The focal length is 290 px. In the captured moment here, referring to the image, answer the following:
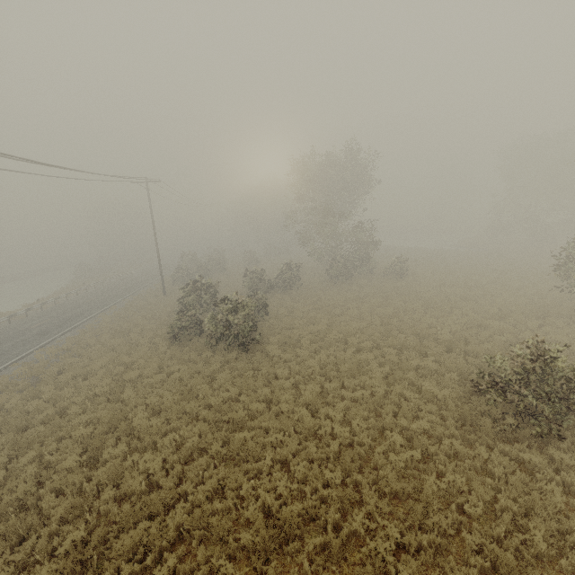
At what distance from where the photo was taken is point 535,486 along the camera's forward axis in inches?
286

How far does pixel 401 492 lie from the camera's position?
7.30m

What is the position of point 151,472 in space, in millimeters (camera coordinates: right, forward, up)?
(-4021, 8492, -5454)

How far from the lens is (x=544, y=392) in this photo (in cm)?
805

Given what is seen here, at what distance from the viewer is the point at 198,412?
11289 mm

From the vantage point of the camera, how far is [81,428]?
10.9 metres

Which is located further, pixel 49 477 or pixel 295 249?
pixel 295 249

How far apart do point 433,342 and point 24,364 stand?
22.7m

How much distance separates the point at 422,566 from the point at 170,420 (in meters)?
9.18

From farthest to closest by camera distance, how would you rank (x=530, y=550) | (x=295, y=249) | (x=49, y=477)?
1. (x=295, y=249)
2. (x=49, y=477)
3. (x=530, y=550)

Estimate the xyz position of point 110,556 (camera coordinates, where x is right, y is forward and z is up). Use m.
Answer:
(-3.90, 6.35, -5.94)

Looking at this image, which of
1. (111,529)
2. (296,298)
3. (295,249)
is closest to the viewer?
(111,529)

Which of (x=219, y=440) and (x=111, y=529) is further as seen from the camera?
(x=219, y=440)

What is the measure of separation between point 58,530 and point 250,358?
9193 mm

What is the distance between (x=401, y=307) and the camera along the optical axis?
67.6 ft

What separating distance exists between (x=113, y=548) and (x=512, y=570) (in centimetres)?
827

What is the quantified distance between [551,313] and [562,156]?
108 feet

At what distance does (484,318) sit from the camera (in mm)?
17828

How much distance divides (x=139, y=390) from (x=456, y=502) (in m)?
12.4

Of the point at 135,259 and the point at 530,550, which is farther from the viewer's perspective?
the point at 135,259

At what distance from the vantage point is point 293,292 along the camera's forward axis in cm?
2692

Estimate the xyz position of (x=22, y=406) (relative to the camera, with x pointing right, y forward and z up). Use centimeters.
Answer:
(-1162, 1259, -521)

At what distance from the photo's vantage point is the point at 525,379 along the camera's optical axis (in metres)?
8.71
